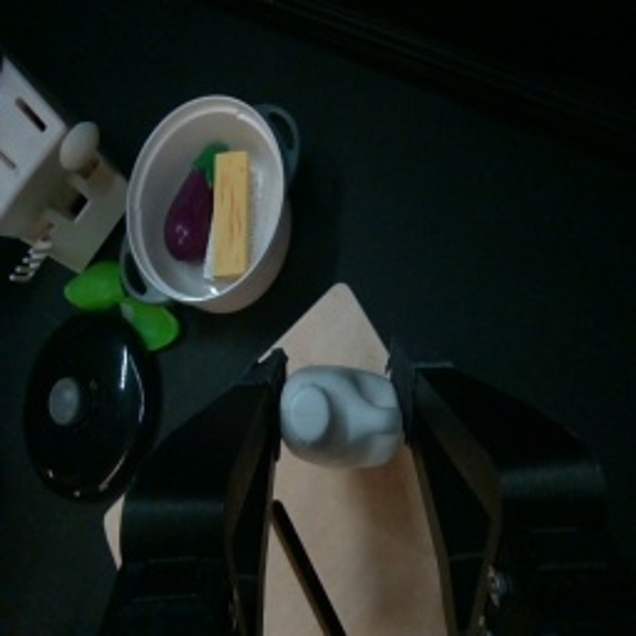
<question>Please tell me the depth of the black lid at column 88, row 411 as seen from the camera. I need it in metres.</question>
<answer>Approximately 0.28 m.</answer>
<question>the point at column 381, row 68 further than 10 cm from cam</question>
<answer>Yes</answer>
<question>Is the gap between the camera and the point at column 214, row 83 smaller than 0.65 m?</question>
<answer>Yes</answer>
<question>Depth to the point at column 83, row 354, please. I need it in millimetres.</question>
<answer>That's 298 mm.</answer>
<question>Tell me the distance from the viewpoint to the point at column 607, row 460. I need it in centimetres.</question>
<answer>It's roughly 23 cm from the lens.</answer>
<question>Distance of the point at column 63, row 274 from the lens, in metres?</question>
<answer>That's 0.33 m.</answer>
